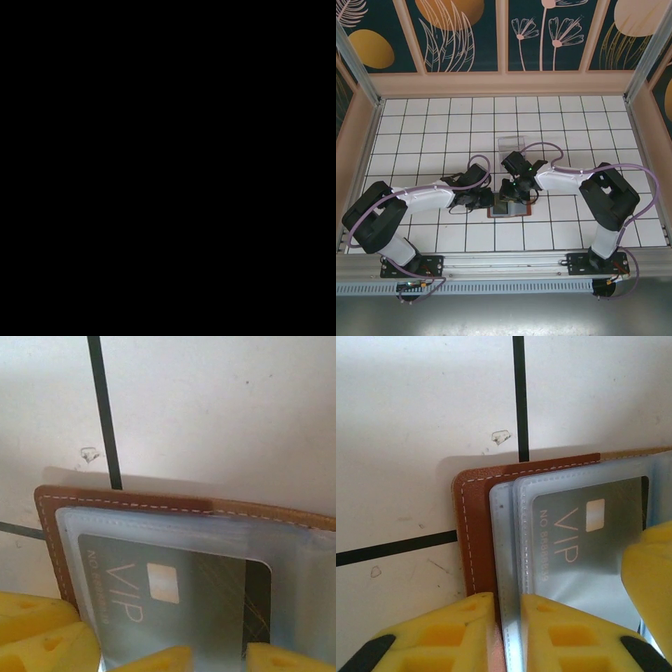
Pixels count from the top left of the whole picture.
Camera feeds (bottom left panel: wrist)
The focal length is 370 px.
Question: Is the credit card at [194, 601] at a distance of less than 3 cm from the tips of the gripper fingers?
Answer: Yep.

